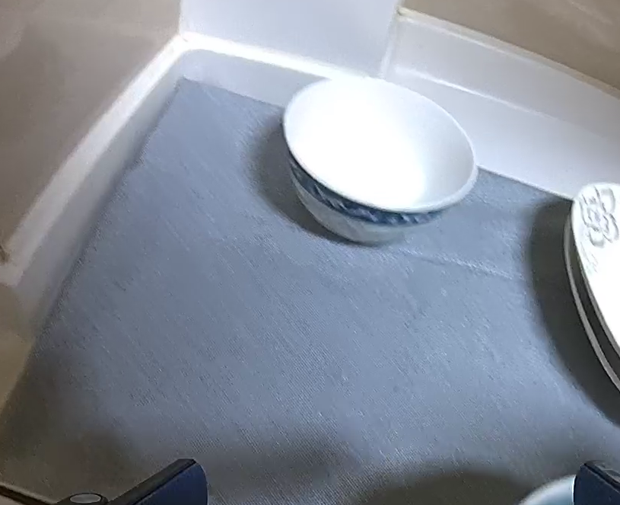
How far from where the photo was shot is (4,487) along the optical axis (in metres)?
0.212

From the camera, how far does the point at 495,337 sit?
1.027 feet

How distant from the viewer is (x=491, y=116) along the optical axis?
0.482m

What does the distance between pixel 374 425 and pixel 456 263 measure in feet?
0.417

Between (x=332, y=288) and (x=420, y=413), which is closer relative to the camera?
(x=420, y=413)

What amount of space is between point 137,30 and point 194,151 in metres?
0.087

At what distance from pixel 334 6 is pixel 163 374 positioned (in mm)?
250

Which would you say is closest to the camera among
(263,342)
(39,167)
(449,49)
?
(39,167)

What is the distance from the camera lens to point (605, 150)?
48.8 centimetres

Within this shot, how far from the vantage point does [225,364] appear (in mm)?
275

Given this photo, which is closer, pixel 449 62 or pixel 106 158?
pixel 106 158

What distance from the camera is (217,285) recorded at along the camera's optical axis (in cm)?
30.4

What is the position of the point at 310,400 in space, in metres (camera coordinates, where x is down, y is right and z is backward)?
(0.072, -0.001, -0.271)

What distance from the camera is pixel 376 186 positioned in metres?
0.358

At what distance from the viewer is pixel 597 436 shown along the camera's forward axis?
0.278 m

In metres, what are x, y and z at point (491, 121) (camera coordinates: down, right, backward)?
(-0.120, 0.157, -0.475)

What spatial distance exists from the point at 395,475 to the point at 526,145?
0.326m

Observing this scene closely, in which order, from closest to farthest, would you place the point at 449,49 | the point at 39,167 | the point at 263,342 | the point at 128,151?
1. the point at 39,167
2. the point at 263,342
3. the point at 128,151
4. the point at 449,49

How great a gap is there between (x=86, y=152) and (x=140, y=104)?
0.180 feet

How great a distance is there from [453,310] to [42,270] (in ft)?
0.746

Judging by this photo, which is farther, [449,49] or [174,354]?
[449,49]

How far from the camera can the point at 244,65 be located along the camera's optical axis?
1.255 feet

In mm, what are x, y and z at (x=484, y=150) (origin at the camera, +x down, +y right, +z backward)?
(-86, 140, -442)
